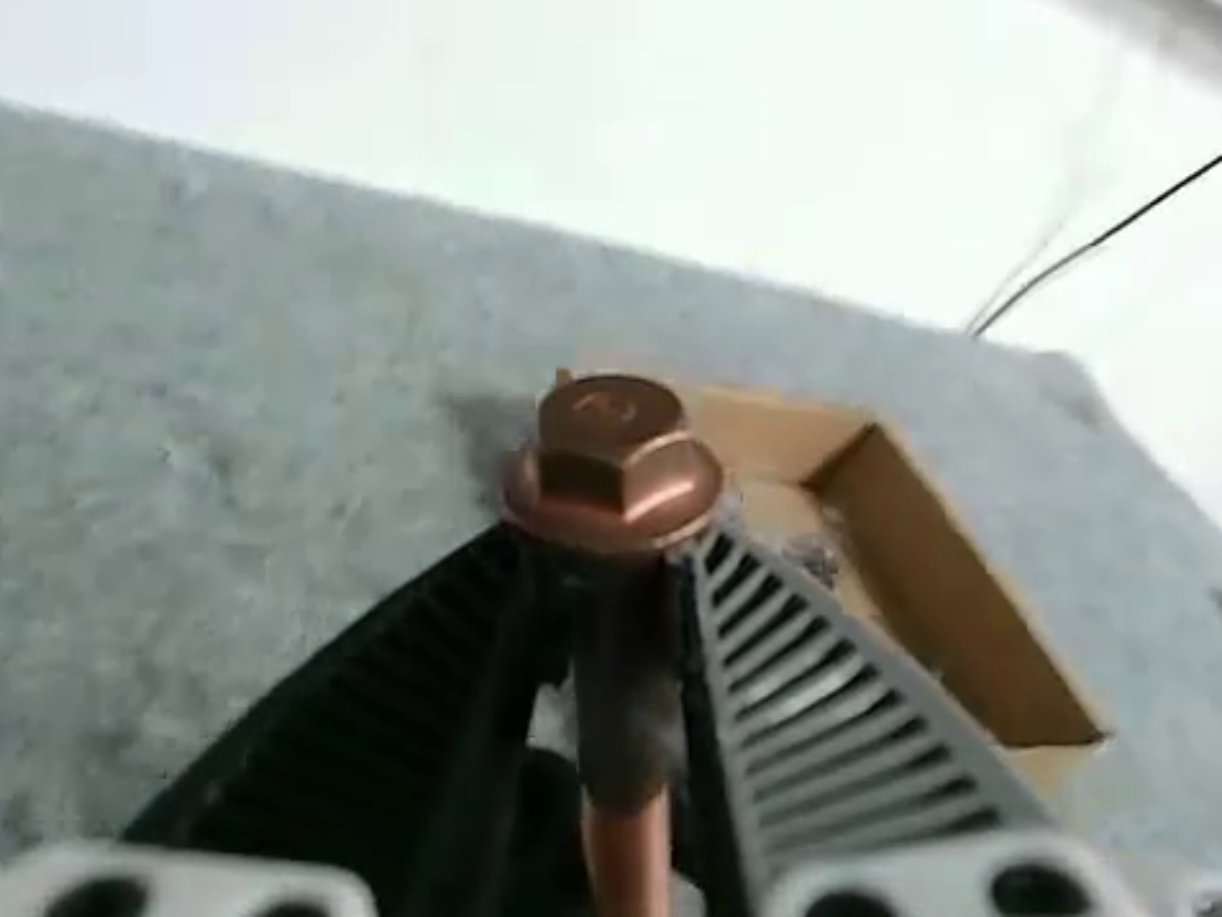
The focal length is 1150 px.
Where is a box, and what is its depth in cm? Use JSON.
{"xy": [813, 470], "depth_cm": 47.1}
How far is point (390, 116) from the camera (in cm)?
49.0
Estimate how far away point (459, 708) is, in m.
0.10
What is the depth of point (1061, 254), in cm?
72.5
